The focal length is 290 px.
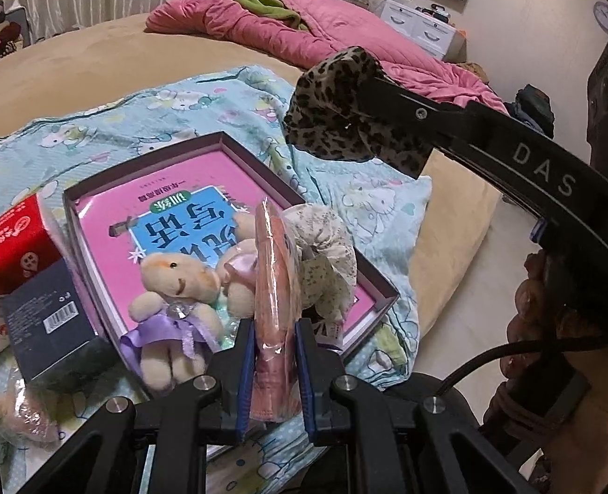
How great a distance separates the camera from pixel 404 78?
625 mm

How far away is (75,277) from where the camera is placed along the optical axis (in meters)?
0.161

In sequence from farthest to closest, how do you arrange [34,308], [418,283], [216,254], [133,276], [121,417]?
[418,283]
[216,254]
[133,276]
[34,308]
[121,417]

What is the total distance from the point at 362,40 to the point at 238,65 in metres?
0.383

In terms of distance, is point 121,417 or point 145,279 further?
point 145,279

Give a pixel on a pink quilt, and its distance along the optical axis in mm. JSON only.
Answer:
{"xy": [327, 25], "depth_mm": 752}

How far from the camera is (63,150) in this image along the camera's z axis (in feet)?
1.025

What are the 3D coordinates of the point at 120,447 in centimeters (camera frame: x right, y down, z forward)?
(-4.3, 4.9, 4.6)

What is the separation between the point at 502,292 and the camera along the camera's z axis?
1111 millimetres

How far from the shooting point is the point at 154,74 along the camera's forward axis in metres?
0.512

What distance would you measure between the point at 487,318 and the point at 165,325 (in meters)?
1.223

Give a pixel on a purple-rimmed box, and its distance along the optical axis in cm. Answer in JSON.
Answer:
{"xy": [223, 143], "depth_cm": 36.4}

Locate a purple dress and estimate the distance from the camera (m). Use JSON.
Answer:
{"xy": [174, 328], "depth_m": 0.147}

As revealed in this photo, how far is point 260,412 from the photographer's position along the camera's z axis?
0.104 meters

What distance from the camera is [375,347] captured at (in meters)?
0.249

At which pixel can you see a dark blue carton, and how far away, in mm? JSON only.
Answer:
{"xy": [46, 320], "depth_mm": 133}

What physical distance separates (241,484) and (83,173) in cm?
40.5

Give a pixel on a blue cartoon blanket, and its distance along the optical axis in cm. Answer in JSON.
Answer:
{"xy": [196, 99], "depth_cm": 46.2}

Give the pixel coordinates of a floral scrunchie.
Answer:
(325, 254)

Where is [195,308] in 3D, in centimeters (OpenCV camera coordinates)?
(-7.1, 4.1, 17.7)

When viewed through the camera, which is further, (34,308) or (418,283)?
(418,283)

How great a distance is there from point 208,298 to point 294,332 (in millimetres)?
103

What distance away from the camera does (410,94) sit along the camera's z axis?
0.110m
